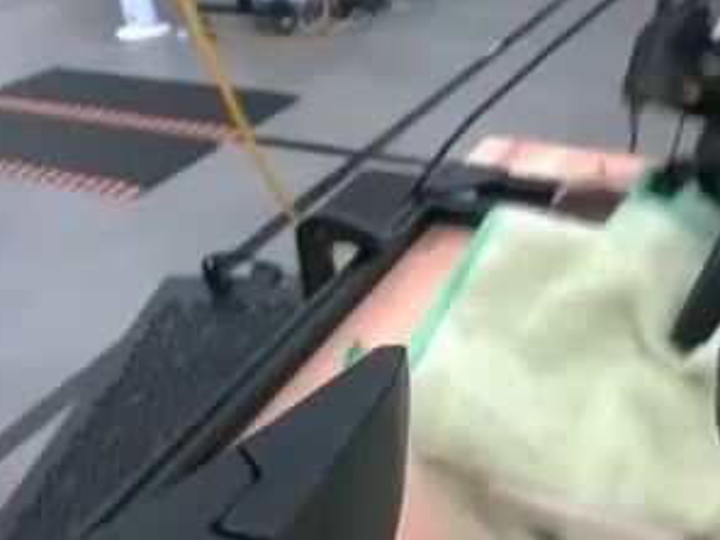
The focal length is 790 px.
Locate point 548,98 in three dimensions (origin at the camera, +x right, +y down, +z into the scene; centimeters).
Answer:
(76.6, -69.7, 310.9)

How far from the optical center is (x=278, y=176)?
9.309ft

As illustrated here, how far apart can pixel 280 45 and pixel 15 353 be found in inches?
96.17

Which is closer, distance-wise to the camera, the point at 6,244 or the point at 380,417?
the point at 380,417

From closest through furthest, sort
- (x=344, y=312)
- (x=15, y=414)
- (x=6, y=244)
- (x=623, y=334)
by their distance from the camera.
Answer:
(x=623, y=334) < (x=344, y=312) < (x=15, y=414) < (x=6, y=244)

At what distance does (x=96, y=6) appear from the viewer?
5.14 meters

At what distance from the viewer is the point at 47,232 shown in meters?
2.67

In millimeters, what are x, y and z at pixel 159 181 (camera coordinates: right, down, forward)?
(-681, -311, 2884)

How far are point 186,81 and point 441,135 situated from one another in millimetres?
1417

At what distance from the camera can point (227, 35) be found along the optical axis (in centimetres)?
436.2

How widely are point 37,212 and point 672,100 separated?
275.1 centimetres

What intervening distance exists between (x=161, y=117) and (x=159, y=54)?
89.0 centimetres

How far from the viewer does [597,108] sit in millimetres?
2976

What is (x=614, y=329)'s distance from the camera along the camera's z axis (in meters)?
0.28

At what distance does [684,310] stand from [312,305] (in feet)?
0.96

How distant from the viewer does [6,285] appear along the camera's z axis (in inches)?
95.18

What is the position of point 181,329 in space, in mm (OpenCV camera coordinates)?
(-218, 74, 1043)

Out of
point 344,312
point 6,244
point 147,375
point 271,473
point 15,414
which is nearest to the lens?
point 271,473

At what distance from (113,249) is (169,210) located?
250 millimetres

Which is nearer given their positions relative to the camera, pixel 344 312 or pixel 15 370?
pixel 344 312

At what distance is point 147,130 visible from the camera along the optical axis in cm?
330.1

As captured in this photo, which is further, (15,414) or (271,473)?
(15,414)

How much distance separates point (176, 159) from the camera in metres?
3.03
